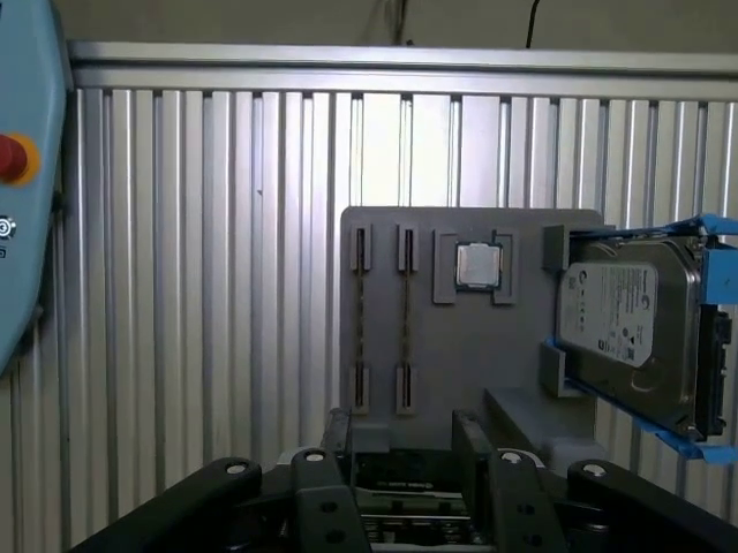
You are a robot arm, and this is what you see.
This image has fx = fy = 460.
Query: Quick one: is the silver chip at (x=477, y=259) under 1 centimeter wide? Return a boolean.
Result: False
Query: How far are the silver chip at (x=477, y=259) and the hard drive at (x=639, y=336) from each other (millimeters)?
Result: 126 millimeters.
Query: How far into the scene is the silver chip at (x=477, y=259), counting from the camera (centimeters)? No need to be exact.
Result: 35 centimeters.
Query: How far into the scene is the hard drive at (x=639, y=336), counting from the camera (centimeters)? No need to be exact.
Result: 25 centimeters.
